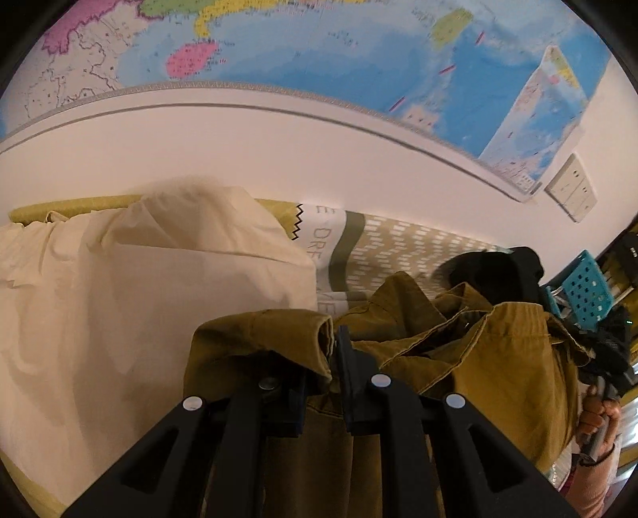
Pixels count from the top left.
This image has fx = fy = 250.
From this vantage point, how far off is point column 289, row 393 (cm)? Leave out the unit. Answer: 7.6
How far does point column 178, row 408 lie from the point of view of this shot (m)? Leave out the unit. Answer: 0.061
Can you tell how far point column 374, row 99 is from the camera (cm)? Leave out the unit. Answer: 15.3
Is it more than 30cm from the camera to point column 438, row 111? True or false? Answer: False.
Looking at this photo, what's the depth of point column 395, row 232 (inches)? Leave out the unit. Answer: 11.1
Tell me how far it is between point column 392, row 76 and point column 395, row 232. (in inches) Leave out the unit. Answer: 7.2
